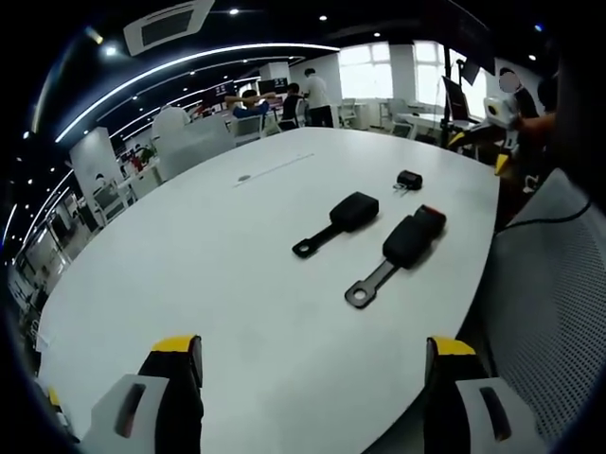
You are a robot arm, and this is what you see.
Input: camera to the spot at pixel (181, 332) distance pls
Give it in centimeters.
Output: It's about 20.8 cm away.
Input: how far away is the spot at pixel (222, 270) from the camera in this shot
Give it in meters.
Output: 0.287 m or so.
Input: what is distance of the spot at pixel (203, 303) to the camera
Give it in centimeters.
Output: Looks like 24.2 cm.
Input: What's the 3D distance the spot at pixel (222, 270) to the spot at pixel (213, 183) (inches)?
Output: Close to 16.4 in.
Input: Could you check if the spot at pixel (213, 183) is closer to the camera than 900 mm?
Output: yes
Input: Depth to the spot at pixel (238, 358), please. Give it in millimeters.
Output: The camera is 182 mm from the spot at pixel (238, 358).
